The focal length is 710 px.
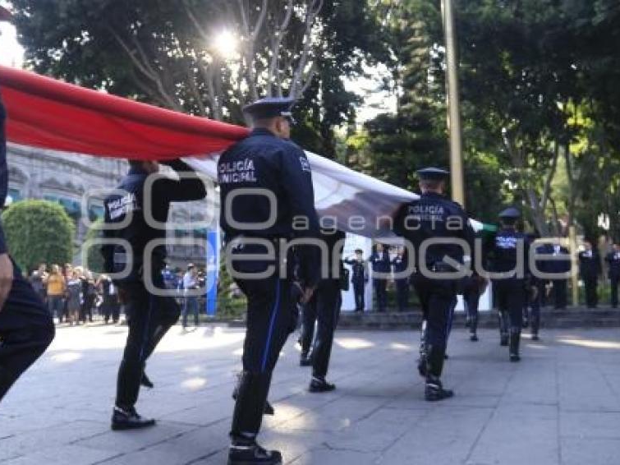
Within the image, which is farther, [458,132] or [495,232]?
[458,132]

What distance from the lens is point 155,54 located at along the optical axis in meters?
20.2

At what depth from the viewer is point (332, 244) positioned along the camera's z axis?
709 centimetres

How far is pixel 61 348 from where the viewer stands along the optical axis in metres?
11.9

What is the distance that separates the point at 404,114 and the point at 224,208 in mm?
20341

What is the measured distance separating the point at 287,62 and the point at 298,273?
59.2 feet

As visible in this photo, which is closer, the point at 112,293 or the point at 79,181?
the point at 112,293

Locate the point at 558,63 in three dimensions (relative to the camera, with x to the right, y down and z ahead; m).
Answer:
(7.83, -5.31, 22.20)

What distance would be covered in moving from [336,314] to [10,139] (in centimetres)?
342

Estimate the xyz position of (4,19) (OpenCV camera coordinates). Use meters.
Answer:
(-1.40, -0.98, 3.24)

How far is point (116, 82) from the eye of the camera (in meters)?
20.2

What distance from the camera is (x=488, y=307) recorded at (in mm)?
17029

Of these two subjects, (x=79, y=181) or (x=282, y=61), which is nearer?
(x=282, y=61)

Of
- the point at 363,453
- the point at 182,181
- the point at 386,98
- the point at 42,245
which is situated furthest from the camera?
the point at 42,245

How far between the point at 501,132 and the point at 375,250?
10.4m

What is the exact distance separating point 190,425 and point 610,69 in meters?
19.6

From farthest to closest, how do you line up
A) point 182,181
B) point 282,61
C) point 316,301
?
point 282,61 → point 316,301 → point 182,181

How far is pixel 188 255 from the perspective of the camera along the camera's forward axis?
61.7 m

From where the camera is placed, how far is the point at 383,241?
800 centimetres

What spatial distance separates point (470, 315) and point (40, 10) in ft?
44.7

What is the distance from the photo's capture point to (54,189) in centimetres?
5311

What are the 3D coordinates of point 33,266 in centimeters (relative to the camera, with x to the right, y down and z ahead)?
(-1554, 191, 3972)

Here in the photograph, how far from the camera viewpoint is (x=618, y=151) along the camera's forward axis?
88.1ft
